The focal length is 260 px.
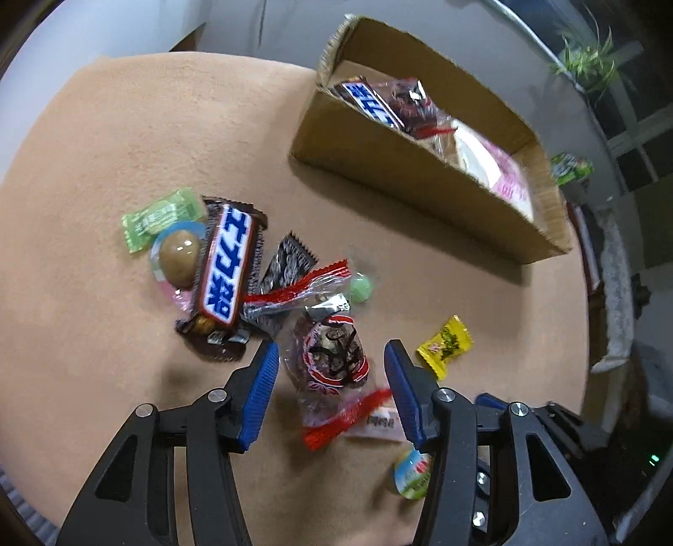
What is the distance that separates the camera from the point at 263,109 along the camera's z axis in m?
0.15

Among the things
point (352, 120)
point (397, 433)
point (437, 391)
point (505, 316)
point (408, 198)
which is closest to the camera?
point (437, 391)

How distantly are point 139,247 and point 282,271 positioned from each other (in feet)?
0.27

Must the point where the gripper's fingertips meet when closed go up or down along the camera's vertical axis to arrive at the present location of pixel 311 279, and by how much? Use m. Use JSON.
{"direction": "up", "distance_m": 0.035}

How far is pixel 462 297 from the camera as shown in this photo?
180mm

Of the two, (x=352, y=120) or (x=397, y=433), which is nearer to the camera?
(x=352, y=120)

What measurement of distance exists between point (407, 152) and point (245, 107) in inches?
4.84

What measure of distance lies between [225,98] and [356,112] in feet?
0.38

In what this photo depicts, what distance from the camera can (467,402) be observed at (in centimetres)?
6.8

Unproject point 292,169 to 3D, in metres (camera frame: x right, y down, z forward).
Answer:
(-0.025, -0.070, 0.153)

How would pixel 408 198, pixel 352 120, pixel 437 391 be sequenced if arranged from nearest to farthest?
pixel 437 391 → pixel 352 120 → pixel 408 198

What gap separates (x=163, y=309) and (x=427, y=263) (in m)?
0.17

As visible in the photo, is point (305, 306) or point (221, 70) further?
point (221, 70)

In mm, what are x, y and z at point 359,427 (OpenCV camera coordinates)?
(15, 83, 127)

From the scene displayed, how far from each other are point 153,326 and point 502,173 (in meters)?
0.27

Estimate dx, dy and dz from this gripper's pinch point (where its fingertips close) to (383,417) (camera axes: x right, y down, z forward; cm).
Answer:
(3.1, 4.7, 0.3)

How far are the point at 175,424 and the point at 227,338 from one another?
0.06 metres

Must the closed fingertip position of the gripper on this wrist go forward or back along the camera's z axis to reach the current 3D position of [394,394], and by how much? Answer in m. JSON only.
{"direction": "back", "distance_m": 0.035}

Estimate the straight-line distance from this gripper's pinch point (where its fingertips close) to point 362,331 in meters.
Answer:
0.03

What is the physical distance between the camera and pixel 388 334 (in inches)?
5.99

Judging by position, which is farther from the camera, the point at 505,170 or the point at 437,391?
the point at 505,170

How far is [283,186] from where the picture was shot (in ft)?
0.49

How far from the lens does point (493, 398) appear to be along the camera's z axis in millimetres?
156

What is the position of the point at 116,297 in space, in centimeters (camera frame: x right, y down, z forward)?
(-11.6, 1.0, 10.3)

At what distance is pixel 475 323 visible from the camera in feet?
0.59

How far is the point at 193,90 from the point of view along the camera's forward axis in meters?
0.14

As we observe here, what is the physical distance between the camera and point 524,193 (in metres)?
0.18
